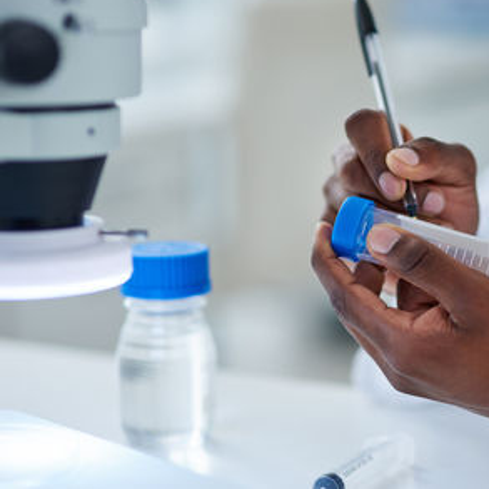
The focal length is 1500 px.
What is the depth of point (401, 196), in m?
0.84
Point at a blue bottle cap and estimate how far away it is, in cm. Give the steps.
Pixel: (169, 271)
Endpoints: (122, 286), (207, 266)
Size in the image = √((207 − 122)² + (286 − 266)²) = 87 px
Real size ≈ 4.7 cm
Depth = focal length × real size ÷ size in the image = 1500 × 4.7 ÷ 87 = 81.0 cm
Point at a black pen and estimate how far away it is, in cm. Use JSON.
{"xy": [381, 82], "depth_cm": 85.7}
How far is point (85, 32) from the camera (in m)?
0.70
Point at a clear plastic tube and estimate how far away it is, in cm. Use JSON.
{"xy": [448, 242], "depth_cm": 79.1}
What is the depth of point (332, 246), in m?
0.78
